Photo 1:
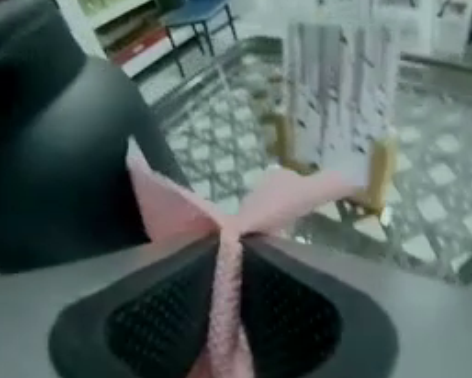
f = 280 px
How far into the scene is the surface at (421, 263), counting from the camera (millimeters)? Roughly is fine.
approx. 197 mm

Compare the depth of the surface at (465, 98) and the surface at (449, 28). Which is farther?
the surface at (449, 28)

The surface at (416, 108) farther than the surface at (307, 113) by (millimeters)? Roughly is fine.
approx. 58 mm

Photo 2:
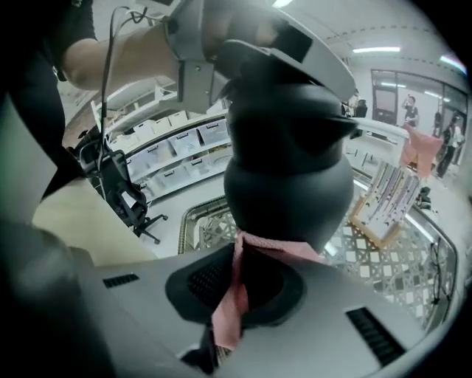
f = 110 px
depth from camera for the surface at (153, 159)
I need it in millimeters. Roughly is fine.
approx. 1357 mm

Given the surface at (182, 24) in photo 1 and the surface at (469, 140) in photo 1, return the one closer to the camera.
the surface at (469, 140) in photo 1

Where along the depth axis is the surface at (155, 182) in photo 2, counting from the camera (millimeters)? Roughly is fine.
approx. 1486 mm

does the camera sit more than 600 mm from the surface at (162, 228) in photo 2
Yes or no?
yes

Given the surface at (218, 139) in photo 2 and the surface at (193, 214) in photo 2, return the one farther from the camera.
the surface at (218, 139) in photo 2

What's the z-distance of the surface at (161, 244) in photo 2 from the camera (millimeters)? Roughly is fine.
approx. 1010 mm

